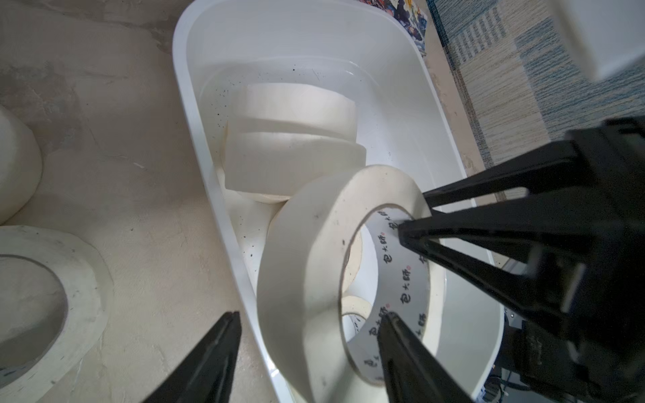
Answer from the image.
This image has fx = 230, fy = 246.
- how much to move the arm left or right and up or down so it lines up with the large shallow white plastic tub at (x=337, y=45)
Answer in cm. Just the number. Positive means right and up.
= [+3.3, +12.1]
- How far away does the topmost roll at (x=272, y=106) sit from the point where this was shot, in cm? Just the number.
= 16.0
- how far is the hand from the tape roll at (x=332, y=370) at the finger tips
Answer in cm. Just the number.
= 1.7
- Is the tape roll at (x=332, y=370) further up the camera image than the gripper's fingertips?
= no
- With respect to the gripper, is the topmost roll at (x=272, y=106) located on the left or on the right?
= left
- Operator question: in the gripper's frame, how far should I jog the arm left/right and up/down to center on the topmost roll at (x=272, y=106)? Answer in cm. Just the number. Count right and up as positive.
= [-2.9, +6.8]
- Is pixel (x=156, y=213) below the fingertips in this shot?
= no
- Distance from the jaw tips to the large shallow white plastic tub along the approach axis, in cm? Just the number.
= 30.0
